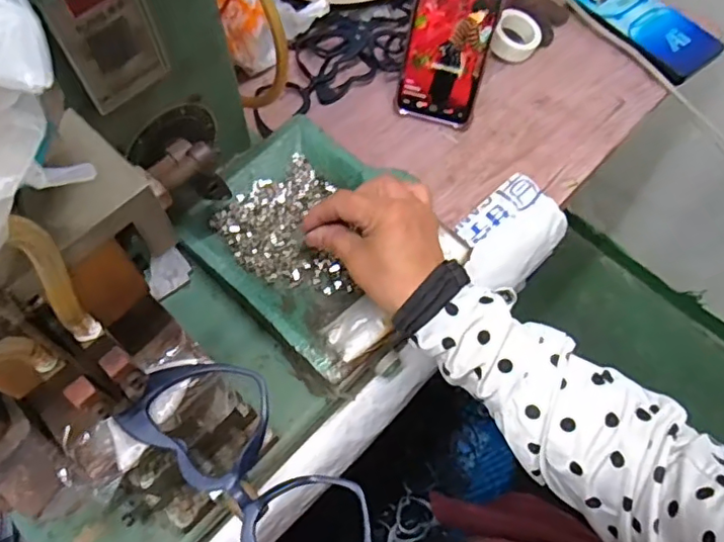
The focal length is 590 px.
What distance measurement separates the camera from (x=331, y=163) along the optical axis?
49.0 centimetres

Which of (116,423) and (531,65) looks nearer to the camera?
(116,423)

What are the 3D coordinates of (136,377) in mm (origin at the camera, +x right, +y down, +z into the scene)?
(-99, 46, 258)

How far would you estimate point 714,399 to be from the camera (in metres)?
1.337

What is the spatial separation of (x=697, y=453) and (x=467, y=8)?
1.288 feet

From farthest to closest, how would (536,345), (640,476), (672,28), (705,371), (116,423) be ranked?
(705,371) > (672,28) > (536,345) > (640,476) > (116,423)

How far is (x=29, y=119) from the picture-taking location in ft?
0.437

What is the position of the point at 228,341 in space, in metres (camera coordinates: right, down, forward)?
(-0.102, 0.053, 0.448)

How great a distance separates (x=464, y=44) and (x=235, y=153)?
23.3 cm

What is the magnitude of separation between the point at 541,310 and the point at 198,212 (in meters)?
1.012

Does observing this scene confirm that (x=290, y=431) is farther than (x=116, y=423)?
Yes

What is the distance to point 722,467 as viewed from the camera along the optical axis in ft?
1.080

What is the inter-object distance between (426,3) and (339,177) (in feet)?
0.598

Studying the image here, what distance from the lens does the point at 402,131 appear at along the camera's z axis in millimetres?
588

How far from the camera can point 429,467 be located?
1.006 m

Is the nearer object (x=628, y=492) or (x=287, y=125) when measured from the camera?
(x=628, y=492)

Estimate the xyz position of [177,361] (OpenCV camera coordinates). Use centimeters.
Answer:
(-9.1, 4.4, 29.2)

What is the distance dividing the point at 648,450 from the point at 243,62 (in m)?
0.482

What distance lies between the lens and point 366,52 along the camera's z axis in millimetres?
613

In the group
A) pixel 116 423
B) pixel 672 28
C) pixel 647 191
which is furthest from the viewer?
pixel 647 191

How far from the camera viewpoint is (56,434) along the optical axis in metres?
0.285

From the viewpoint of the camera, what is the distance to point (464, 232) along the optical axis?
1.774 ft

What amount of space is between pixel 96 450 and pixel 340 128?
396 millimetres
